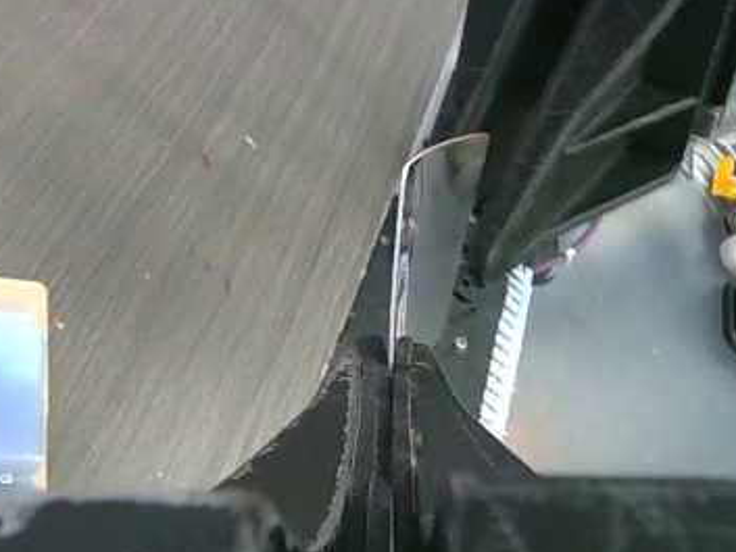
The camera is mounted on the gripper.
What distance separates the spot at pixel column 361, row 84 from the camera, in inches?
21.5
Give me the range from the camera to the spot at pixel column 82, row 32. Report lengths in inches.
16.5
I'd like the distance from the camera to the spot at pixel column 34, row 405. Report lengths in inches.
13.0
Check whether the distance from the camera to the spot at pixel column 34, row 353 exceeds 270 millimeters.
Yes
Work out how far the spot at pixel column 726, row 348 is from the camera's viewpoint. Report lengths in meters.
0.740
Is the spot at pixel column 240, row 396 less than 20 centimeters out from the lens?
No
